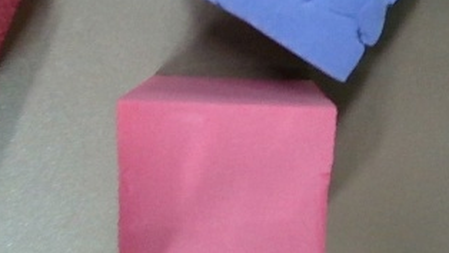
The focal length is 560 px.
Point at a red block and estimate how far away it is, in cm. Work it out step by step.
Pixel: (225, 193)
Endpoints: (119, 190), (328, 193)
Size in the image = √((328 − 119)² + (193 − 190)²) = 209 px
True size ≈ 5.8 cm
Depth = focal length × true size ÷ size in the image = 560 × 5.8 ÷ 209 = 15.5 cm
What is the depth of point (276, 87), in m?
0.182
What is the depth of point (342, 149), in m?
0.213
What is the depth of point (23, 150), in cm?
20.5
